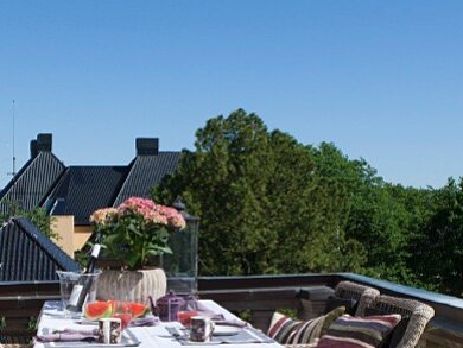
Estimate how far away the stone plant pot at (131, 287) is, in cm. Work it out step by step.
Endpoints: (95, 287), (166, 287)
True size ≈ 35.2 cm
Size in the image = 166 - 95 = 71 px
Focal length ≈ 920 px
Distance = focal length · true size / size in the image = 920 · 35.2 / 71 = 456.1 cm
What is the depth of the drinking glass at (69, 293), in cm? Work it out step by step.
Endpoints: (70, 271), (73, 310)
True size ≈ 20.7 cm
Size in the image = √((73 - 70)² + (310 - 271)²) = 39 px
Distance = focal length · true size / size in the image = 920 · 20.7 / 39 = 488.3 cm
